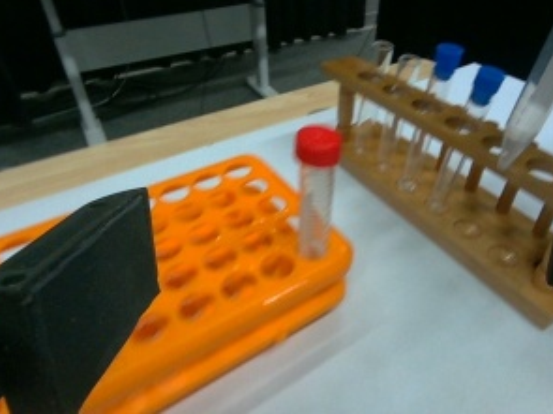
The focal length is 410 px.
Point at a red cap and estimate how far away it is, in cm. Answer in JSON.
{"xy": [317, 137], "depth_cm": 17.9}
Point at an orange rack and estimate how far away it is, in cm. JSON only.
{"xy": [244, 293], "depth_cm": 20.3}
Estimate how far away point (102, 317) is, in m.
0.072
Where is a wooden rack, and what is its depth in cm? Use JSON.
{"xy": [493, 238], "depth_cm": 27.9}
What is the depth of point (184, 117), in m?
1.731
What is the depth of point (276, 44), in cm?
234.9
